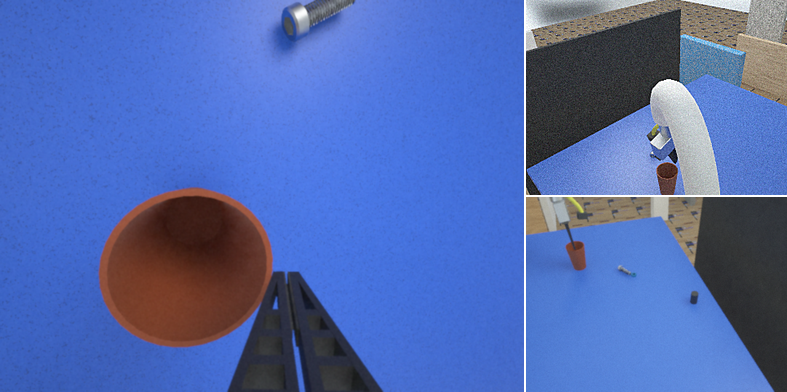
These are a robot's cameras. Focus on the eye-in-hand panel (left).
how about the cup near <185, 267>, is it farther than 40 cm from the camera no
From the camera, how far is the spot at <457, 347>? ~32.4 cm
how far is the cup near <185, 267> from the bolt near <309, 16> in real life ~21.4 cm
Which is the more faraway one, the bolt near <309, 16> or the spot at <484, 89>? the spot at <484, 89>
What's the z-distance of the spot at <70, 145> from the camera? ~18.4 cm
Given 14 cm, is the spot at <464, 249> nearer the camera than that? no
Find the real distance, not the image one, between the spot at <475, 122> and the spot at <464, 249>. ~14.9 cm
